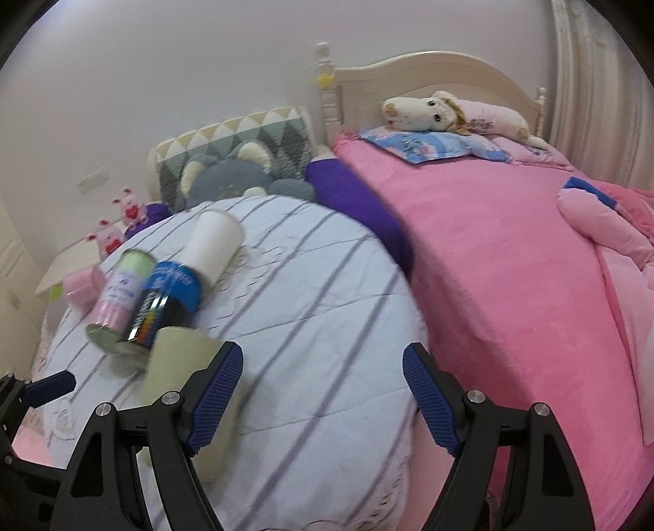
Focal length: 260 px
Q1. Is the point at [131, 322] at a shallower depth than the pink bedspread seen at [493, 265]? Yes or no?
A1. Yes.

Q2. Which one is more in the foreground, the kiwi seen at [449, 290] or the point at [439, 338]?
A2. Can't see any kiwi.

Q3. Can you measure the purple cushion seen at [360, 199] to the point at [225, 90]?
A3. 814 millimeters.

